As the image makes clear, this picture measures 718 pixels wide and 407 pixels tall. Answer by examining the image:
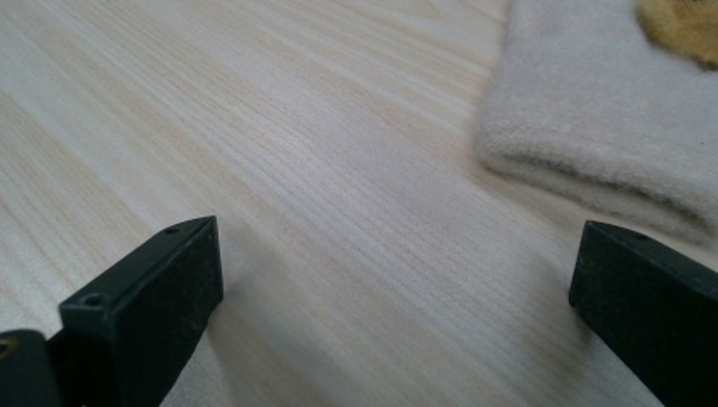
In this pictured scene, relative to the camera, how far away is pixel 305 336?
0.094 m

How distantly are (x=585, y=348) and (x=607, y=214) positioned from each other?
0.138ft

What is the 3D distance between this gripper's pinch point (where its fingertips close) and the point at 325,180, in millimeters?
23

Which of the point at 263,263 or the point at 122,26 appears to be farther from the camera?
the point at 122,26

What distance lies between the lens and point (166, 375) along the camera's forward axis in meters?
0.064

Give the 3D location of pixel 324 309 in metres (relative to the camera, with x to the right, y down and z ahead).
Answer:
(-0.009, 0.028, 0.097)

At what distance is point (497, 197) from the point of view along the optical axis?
0.112m

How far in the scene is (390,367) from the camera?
0.298 ft

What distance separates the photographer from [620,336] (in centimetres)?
7.2

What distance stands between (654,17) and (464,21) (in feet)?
0.210

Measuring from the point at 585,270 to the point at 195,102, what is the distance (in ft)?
0.420

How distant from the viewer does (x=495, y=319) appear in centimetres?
9.6

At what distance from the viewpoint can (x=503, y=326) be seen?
95 mm

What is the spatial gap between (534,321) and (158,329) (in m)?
0.087

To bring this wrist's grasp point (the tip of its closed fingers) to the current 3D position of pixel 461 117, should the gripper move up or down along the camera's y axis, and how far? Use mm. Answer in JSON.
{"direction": "up", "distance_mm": 36}

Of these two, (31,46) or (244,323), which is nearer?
(244,323)

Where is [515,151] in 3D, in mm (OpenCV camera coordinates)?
(48, -16, 112)

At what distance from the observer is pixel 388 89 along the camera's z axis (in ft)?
0.433

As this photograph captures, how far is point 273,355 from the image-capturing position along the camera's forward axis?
0.301ft

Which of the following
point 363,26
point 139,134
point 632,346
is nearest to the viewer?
point 632,346

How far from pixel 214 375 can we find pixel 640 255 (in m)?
0.096

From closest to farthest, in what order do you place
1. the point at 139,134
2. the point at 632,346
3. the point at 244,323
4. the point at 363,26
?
the point at 632,346
the point at 244,323
the point at 139,134
the point at 363,26

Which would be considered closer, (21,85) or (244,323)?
(244,323)

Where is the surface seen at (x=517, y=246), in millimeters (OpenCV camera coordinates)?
(46, 12, 105)

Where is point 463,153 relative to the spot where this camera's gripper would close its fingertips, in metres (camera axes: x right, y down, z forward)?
(0.025, -0.023, 0.007)

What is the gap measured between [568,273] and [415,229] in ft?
0.143

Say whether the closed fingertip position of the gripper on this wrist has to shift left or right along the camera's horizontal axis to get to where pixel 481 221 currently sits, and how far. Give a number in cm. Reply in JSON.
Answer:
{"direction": "right", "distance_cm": 2.8}
